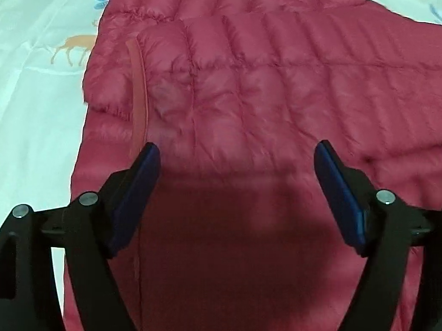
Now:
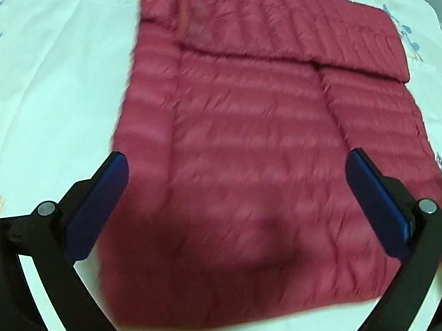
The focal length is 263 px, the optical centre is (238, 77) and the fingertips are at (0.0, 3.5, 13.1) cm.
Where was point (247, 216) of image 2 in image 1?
out of view
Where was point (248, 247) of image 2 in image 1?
out of view
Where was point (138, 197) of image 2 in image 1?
out of view
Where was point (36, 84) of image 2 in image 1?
out of view
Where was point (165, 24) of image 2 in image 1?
[123, 115]
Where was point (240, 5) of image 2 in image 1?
[240, 73]
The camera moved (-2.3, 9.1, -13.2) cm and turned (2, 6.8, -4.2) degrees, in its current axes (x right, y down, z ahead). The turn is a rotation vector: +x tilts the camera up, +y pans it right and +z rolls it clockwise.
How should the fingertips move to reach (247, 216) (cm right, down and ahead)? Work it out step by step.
Same point in image 1: out of view, so can't triangulate
Estimated depth ≈ 16.8 cm
Right of the camera ≈ 0.7 cm
Down from the camera ≈ 9.8 cm
Offset = (right, down, depth) - fingertips = (0.7, 9.8, 16.8) - (0.0, 3.5, 13.1) = (0.7, 6.3, 3.7) cm
Between the fingers? no
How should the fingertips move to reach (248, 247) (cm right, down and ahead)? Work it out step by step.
Same point in image 1: out of view, so can't triangulate
Estimated depth ≈ 15.1 cm
Right of the camera ≈ 0.7 cm
Down from the camera ≈ 11.5 cm
Offset = (right, down, depth) - fingertips = (0.7, 11.5, 15.1) - (0.0, 3.5, 13.1) = (0.7, 8.0, 2.0) cm
Between the fingers? no
